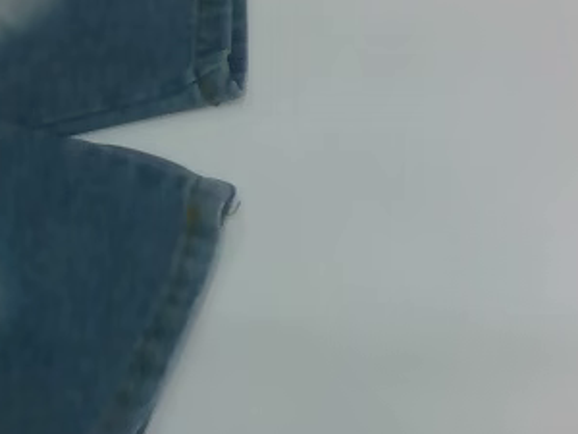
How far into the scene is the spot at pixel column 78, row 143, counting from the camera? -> About 52.6 cm.
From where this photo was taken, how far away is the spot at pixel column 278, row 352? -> About 46.7 cm.
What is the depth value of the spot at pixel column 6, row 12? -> About 56.5 cm.
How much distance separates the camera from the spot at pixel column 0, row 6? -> About 56.7 cm.
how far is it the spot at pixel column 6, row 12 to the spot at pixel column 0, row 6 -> About 0.5 cm.
